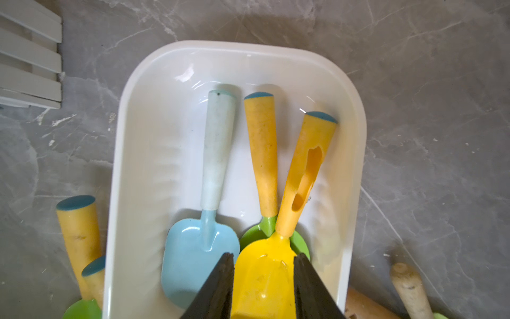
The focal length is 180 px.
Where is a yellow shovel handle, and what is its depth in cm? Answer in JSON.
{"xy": [319, 123], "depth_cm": 13.4}
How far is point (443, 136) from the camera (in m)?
0.17
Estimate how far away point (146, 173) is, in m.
0.15
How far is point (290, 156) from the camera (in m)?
0.18
